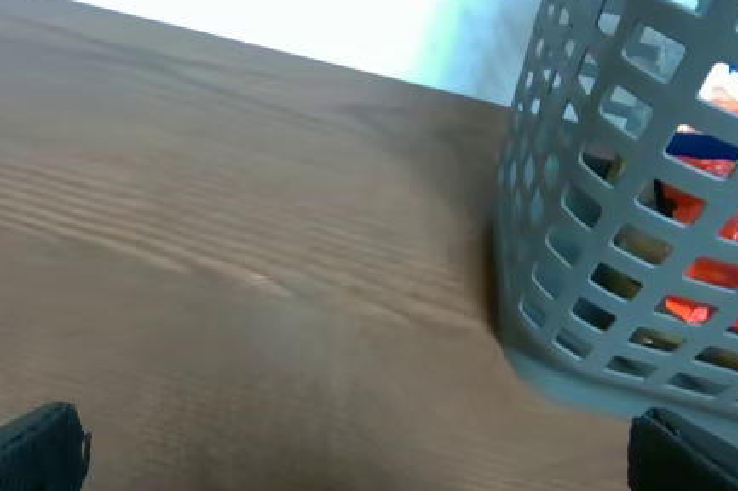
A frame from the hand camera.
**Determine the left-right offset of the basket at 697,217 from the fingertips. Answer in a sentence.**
Compared with the fingertips, the basket sits off to the side by 12.5 cm right.

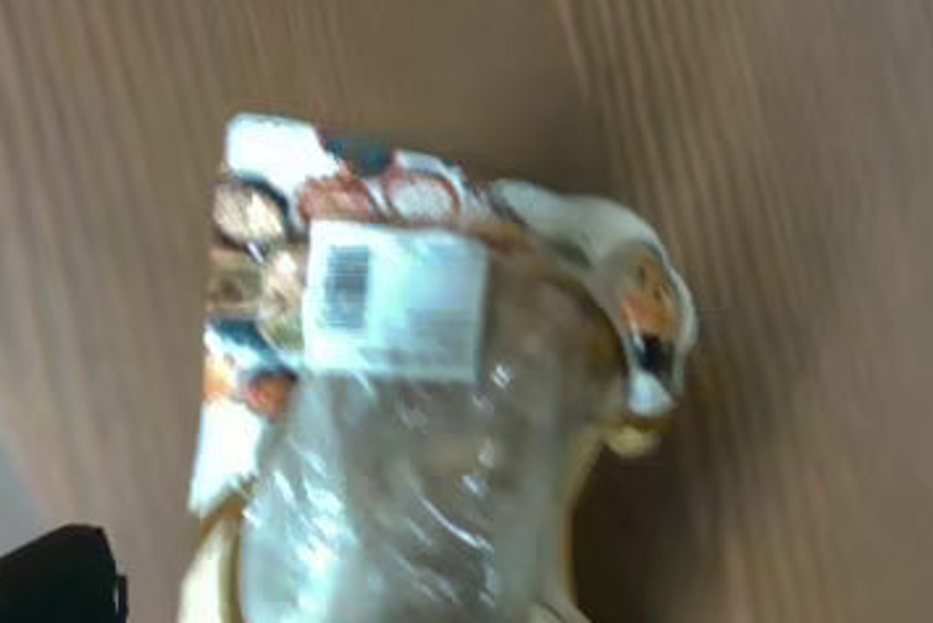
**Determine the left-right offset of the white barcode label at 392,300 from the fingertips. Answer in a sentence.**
Compared with the fingertips, the white barcode label at 392,300 sits off to the side by 4.0 cm left.

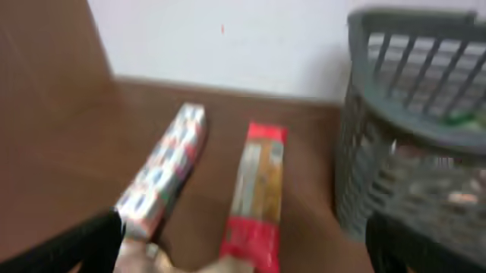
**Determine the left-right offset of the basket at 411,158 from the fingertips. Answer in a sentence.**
Compared with the fingertips, the basket sits off to the side by 15.0 cm right.

